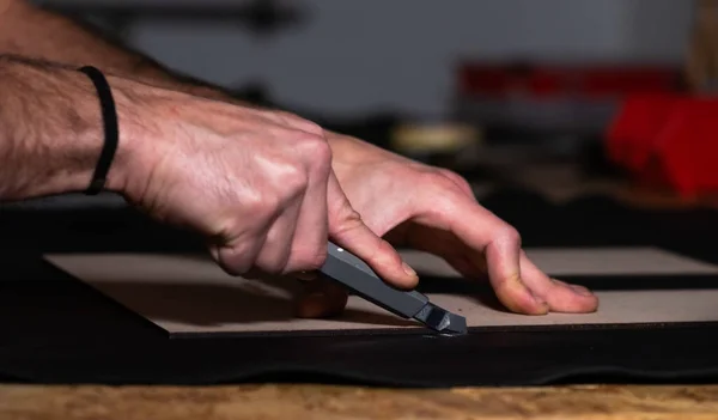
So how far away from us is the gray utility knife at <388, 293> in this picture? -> 112.3 centimeters
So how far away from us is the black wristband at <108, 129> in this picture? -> 104.0 centimeters
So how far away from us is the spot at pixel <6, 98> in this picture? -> 103.5 centimeters
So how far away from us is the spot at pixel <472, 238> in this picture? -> 123.0 centimeters
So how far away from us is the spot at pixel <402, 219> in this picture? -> 125.2 centimeters
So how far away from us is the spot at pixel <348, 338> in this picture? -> 110.3 centimeters
